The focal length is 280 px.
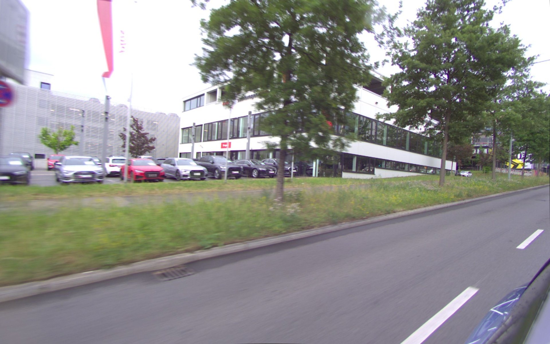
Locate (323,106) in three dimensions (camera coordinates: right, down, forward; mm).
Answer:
(1340, -1534, 7272)

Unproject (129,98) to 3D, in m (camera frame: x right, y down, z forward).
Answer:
(-6.10, -2.90, 12.23)

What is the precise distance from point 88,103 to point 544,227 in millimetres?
59189

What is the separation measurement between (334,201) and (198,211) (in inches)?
196

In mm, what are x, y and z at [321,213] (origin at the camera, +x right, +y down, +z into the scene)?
(1394, 1188, 7829)

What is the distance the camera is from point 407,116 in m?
16.3

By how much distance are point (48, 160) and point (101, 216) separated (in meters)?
29.0

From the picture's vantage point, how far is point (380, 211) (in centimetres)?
896

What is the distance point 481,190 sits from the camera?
16821 mm

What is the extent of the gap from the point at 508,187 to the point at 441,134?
909 centimetres

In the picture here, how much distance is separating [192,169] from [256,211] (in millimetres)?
11830

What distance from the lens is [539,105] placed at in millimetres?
22153

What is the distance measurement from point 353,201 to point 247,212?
439 cm

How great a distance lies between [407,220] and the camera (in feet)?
27.8

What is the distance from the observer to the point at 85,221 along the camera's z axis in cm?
520

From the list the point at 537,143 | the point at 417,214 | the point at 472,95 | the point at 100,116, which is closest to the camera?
the point at 417,214

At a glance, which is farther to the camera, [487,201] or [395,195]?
[487,201]

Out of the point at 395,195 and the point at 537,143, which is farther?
the point at 537,143

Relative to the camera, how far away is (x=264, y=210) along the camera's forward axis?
24.6ft

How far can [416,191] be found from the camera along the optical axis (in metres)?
13.9

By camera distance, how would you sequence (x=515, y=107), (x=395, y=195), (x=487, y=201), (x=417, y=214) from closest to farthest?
(x=417, y=214), (x=395, y=195), (x=487, y=201), (x=515, y=107)

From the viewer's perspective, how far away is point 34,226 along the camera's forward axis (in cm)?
484

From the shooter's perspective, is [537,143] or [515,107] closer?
[515,107]
